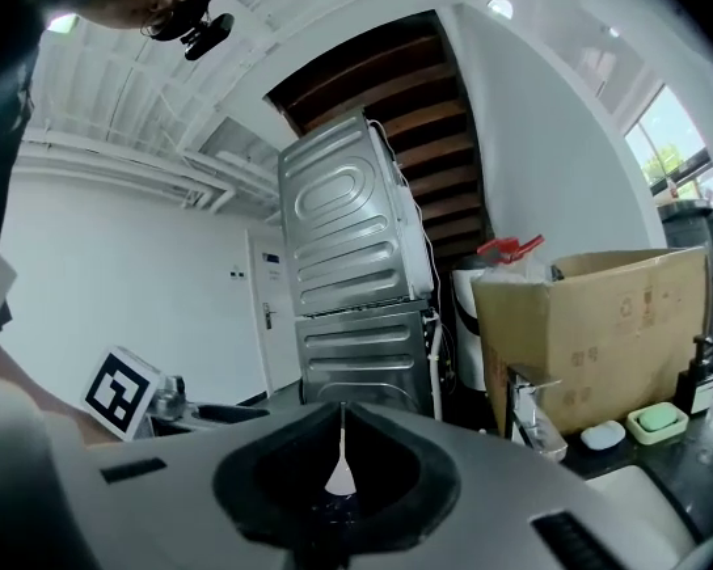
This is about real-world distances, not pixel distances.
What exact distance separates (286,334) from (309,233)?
6.784 ft

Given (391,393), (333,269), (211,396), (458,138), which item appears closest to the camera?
(391,393)

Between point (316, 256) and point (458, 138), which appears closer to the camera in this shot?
point (316, 256)

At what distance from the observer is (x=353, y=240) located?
68.2cm

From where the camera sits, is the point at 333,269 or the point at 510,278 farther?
the point at 333,269

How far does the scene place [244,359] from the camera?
1873 mm

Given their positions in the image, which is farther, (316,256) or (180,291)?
(180,291)

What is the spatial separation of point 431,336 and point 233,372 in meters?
2.030

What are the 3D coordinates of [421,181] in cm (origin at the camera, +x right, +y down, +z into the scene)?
(57.8, -92.2, 164.4)

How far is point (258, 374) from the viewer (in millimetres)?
1985

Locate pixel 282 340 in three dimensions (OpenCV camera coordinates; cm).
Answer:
(-96.3, 71.2, 240.3)

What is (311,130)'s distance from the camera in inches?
52.63

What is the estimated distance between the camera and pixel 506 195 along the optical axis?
1.346 metres

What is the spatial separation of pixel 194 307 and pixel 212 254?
60.5 cm

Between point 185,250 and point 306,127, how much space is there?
1588 mm

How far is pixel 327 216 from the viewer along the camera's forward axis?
2.395ft

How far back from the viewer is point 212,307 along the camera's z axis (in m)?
1.713

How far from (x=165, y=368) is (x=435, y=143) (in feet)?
9.547

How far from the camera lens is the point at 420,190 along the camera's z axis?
1.651m

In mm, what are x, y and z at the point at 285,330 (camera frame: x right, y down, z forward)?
(-950, 605, 2482)

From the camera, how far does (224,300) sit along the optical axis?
1847mm

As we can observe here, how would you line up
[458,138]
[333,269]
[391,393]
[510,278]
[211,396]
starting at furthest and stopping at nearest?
[211,396], [458,138], [333,269], [391,393], [510,278]

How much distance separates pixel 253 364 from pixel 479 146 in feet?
9.773
